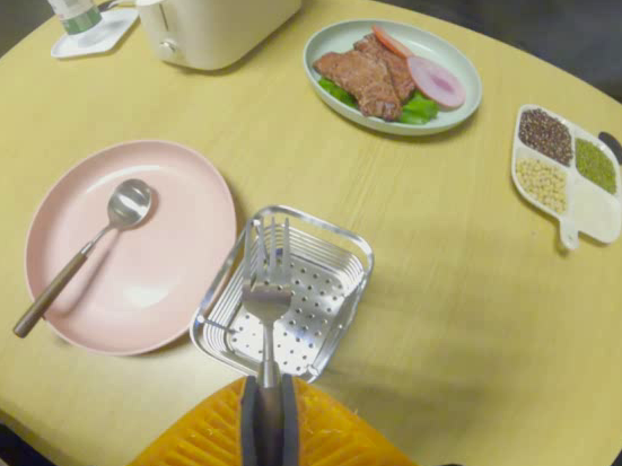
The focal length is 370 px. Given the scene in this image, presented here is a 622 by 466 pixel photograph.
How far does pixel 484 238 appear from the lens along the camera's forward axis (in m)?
0.31

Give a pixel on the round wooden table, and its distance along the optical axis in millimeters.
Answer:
(448, 289), 297 millimeters

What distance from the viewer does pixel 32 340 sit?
0.27m

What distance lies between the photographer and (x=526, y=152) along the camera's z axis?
1.081 ft

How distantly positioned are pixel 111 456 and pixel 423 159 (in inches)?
17.11

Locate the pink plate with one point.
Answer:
(160, 266)

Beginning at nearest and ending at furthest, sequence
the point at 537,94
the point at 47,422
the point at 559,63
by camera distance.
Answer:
the point at 47,422
the point at 537,94
the point at 559,63

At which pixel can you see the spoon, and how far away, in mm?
[93, 249], 300 mm

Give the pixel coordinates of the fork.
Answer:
(268, 295)

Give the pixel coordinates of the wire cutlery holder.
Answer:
(335, 266)

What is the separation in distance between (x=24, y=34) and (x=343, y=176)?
41.09 inches

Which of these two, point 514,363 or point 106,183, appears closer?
point 514,363

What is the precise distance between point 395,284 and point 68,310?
286 mm

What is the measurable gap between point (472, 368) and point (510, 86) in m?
0.39

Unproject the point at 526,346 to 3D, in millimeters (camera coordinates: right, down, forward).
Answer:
(195, 114, 275)

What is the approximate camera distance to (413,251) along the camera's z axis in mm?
310

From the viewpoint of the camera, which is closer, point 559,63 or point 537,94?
point 537,94

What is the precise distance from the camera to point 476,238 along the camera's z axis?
0.31 meters

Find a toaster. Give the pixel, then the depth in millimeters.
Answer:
[222,1], 293 millimeters

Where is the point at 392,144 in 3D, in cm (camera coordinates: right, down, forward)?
(8.2, -9.9, 35.1)

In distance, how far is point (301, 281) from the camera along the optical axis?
28.8 cm

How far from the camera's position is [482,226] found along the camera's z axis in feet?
1.04

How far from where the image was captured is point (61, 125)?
1.202 feet
